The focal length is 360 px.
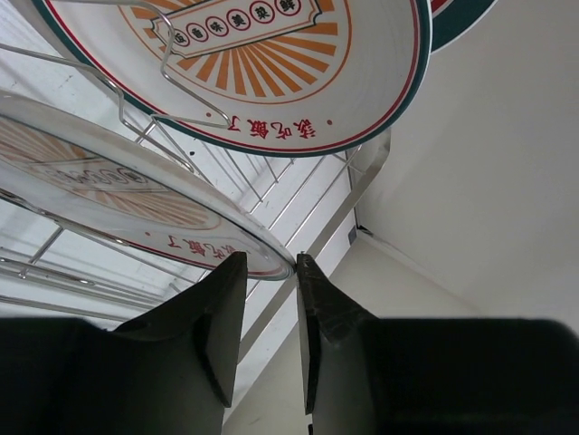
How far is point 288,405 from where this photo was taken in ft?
3.254

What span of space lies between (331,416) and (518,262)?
26.57 inches

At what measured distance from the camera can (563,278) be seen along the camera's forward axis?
1.824ft

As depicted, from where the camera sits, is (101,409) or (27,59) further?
(27,59)

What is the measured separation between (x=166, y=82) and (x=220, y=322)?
0.187 metres

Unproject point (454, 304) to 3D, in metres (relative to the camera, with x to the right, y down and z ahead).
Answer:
(0.480, 0.234, 0.986)

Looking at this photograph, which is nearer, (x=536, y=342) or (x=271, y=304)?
(x=536, y=342)

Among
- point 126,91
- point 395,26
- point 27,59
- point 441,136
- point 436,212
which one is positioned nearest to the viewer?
point 395,26

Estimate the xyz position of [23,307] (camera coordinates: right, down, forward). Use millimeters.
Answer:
(-197, 66, 267)

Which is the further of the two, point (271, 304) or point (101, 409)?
point (271, 304)

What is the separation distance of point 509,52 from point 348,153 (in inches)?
12.80

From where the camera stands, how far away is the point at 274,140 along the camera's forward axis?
255 mm

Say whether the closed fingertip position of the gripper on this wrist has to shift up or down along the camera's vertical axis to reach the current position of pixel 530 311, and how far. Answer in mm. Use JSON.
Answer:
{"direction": "down", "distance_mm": 174}

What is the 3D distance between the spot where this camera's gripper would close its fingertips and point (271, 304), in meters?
0.248

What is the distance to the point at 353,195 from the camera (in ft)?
1.405

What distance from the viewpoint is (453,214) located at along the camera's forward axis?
61.1 centimetres

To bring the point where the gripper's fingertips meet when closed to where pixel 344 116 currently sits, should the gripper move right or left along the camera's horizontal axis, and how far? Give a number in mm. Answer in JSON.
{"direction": "right", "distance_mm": 43}

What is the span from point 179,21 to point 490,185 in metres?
0.450

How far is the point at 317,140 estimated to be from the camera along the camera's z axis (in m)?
0.240

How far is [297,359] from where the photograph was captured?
3.367 feet

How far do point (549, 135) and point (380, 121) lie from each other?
262 millimetres

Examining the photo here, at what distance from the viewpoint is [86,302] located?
315 millimetres

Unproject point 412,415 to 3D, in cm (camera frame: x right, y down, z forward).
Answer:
(1.1, 1.6, 2.9)

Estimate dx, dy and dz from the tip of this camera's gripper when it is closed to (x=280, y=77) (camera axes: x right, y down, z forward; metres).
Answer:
(0.004, -0.099, 0.055)

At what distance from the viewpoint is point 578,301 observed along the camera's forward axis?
58.1 cm

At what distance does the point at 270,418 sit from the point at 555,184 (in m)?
0.907

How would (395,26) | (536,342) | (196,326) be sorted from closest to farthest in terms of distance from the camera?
1. (536,342)
2. (196,326)
3. (395,26)
